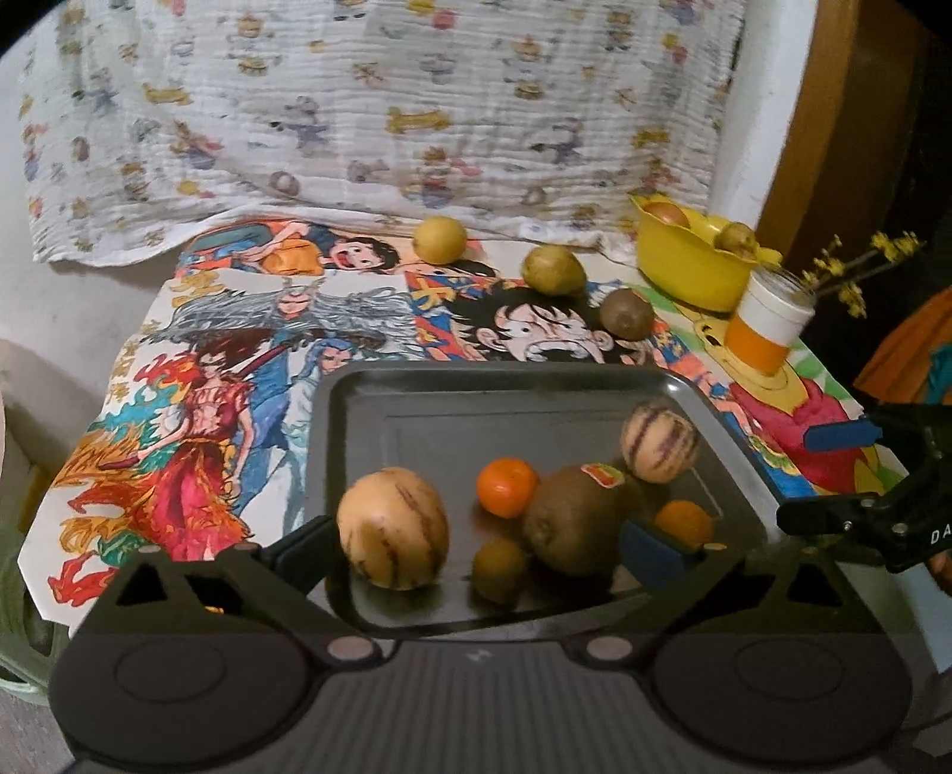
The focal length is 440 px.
Compared to 1.1 inches, is the pear at 553,270 wider?
[A] Yes
[B] No
A

Estimate the camera's range to the sticker at 604,476.
[A] 28.1 inches
[B] 15.0 inches
[C] 4.3 inches
[D] 8.0 inches
D

i need the depth for the yellow lemon at 438,237
[A] 17.7 inches
[B] 27.8 inches
[C] 11.2 inches
A

Of the metal tray at 476,410 and the small kiwi at 498,568, which has the smaller depth?
[A] the metal tray
[B] the small kiwi
B

